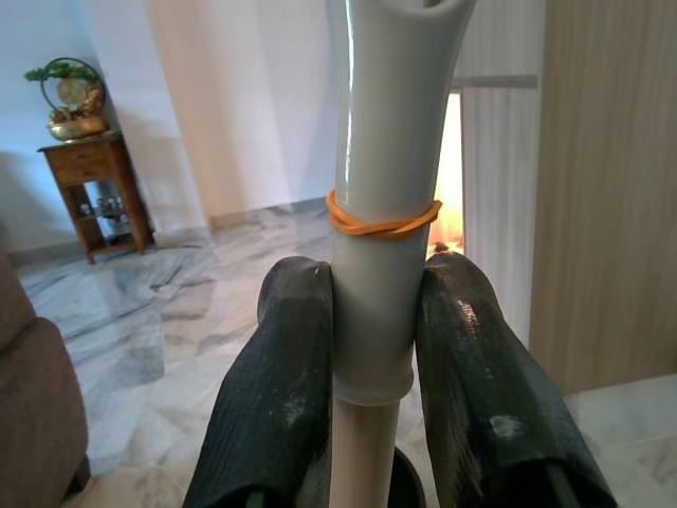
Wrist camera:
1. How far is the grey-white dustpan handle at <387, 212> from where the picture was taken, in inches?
around 3.1 inches
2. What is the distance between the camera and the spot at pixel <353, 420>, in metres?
around 0.104 metres
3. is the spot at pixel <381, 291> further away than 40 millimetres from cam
yes
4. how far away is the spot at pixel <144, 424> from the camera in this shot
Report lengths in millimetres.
around 1295 millimetres
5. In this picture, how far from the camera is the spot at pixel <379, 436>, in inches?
around 4.2 inches
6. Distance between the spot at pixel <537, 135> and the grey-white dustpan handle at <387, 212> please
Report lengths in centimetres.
around 95.0 centimetres
